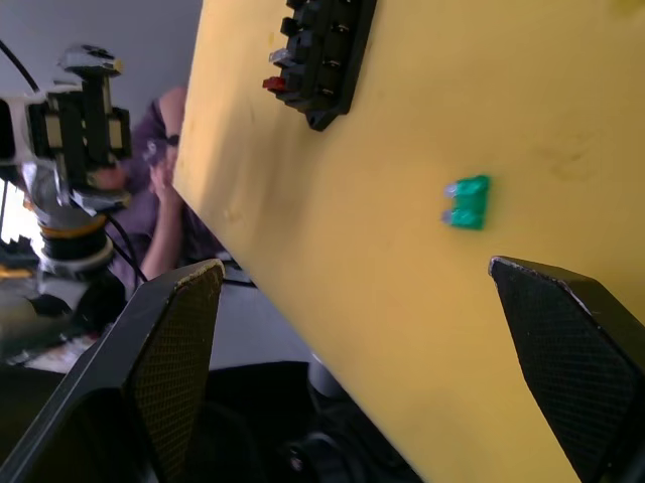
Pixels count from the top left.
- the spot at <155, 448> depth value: 2.4 in
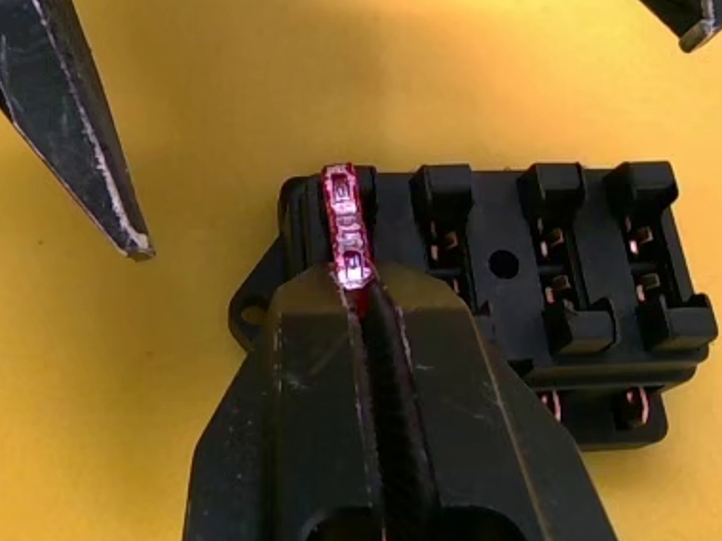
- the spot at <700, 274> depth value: 5.9 in
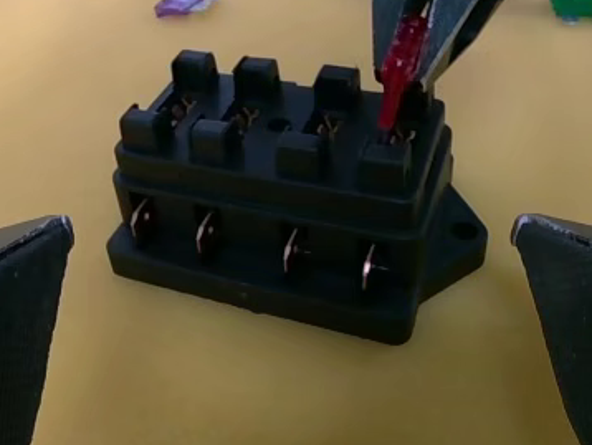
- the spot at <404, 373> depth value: 4.7 in
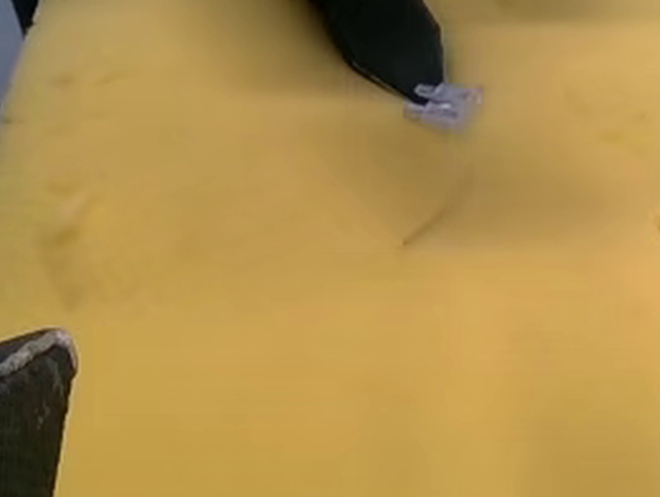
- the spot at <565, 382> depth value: 8.2 in
